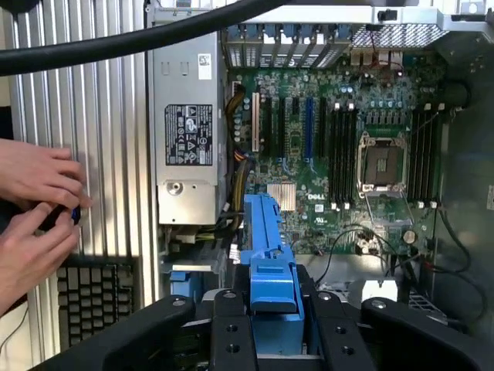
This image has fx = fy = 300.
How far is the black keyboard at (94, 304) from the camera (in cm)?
48.6
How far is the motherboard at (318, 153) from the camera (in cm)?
46.9
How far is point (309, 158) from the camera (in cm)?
46.1
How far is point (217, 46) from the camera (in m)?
0.312
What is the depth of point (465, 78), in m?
0.414
